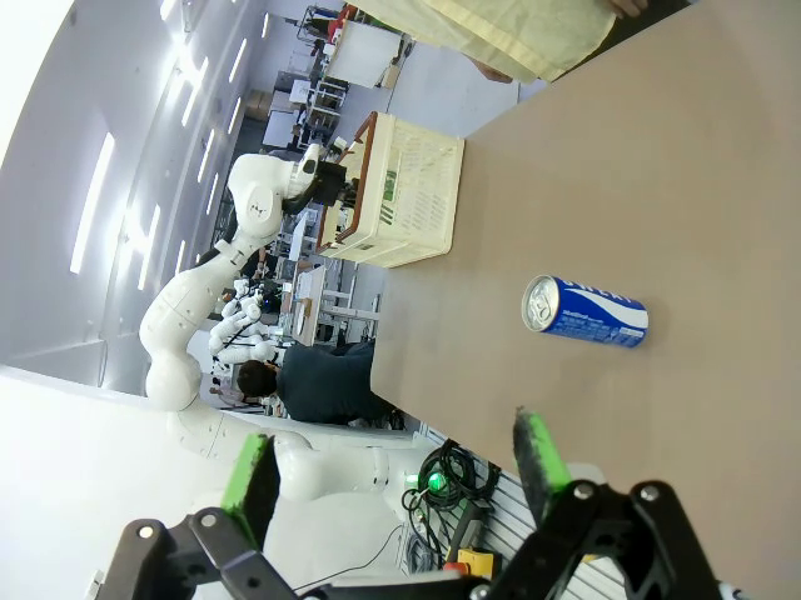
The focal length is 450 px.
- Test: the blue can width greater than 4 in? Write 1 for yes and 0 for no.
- 0
